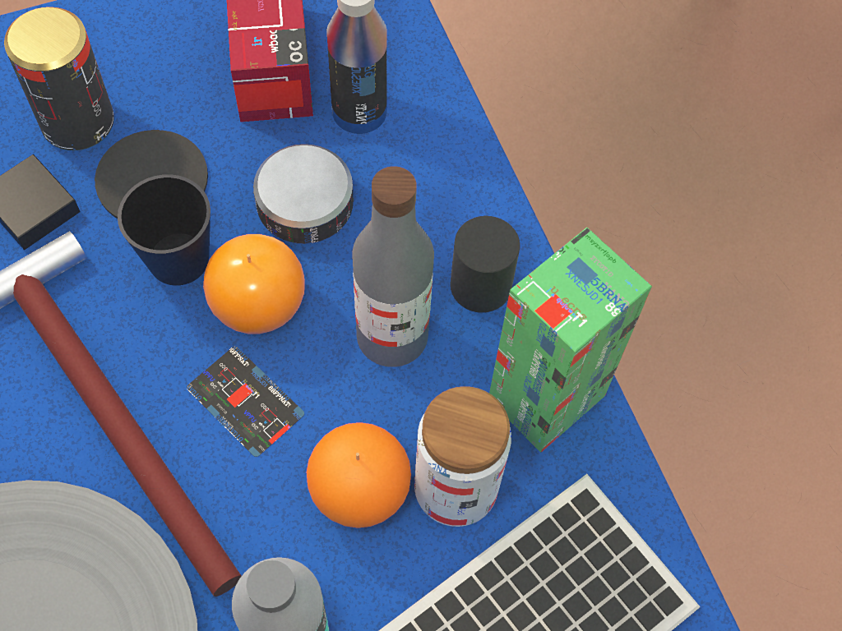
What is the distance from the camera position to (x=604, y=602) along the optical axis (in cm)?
89.1

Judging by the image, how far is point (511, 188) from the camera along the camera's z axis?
106.6 centimetres

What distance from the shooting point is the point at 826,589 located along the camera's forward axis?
168.2cm

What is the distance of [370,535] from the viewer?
92.3cm

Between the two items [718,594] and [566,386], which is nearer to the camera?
[566,386]

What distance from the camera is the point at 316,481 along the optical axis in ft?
2.889

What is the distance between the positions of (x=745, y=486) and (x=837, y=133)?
2.196 feet

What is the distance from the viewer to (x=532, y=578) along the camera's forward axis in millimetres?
894

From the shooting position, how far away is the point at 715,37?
211.4cm

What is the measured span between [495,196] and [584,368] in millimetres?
269

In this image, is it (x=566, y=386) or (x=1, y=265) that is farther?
(x=1, y=265)

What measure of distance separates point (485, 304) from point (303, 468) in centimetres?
20.3

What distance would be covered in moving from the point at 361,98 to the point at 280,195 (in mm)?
113

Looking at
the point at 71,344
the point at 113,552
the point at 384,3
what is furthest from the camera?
the point at 384,3

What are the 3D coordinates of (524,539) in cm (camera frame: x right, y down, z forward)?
(7.8, 17.0, 90.7)

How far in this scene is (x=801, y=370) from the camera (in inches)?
72.08

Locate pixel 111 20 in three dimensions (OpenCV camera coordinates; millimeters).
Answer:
(-295, -281, 1138)
